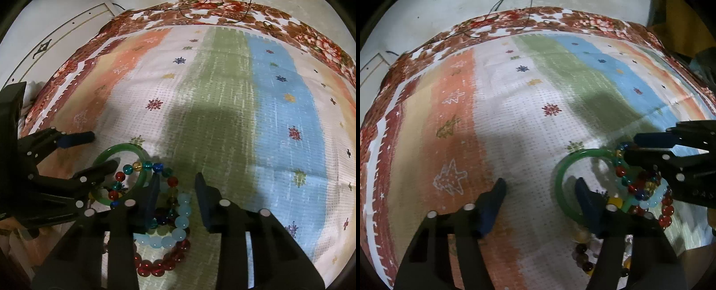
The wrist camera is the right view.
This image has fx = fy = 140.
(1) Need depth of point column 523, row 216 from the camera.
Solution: Estimated at 10.1cm.
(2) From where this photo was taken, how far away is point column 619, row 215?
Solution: It's about 6.5cm away.
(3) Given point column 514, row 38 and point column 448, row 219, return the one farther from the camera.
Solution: The farther one is point column 514, row 38.
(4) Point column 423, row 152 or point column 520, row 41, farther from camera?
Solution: Probably point column 520, row 41.
